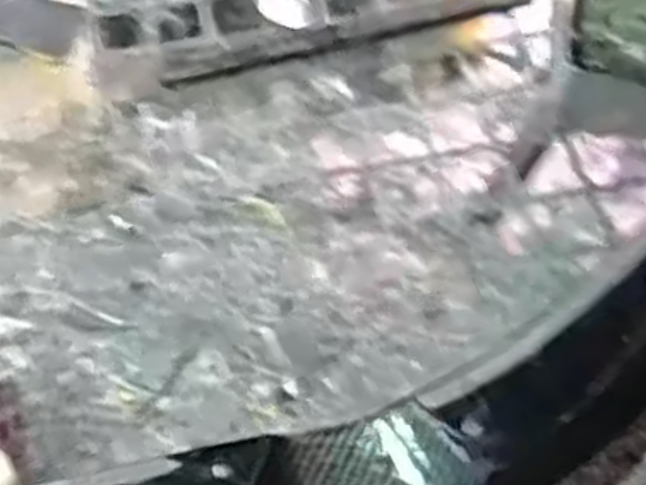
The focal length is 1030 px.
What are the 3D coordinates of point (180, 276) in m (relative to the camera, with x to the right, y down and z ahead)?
(-0.114, 0.027, 0.820)

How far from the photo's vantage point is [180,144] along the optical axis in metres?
0.888

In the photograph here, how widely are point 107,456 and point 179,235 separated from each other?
19.3 cm

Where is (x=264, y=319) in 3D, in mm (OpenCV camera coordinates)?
(-47, 59, 809)

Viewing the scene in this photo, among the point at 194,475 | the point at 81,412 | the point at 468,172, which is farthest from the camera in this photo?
the point at 468,172

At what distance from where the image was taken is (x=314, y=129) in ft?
3.007

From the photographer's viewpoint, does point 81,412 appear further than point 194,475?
Yes

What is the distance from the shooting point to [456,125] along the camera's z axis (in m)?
0.920

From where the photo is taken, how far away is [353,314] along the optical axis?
32.22 inches

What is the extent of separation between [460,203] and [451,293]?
8.7 cm

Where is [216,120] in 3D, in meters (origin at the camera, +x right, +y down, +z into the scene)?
(-0.095, -0.108, 0.906)

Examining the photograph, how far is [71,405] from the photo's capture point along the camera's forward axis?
2.502ft

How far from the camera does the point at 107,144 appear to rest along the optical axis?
2.975 feet

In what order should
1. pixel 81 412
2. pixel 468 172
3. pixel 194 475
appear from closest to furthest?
pixel 194 475 → pixel 81 412 → pixel 468 172

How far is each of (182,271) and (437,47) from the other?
0.334 m

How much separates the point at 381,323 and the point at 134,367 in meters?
0.192

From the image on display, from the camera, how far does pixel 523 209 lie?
35.03 inches

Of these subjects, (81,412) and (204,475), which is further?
(81,412)

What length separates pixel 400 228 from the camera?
0.868 meters

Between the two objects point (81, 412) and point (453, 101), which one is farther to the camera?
point (453, 101)

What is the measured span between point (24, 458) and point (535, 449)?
1.122 feet

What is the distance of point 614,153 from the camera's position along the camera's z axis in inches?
35.98

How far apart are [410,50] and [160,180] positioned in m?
0.271
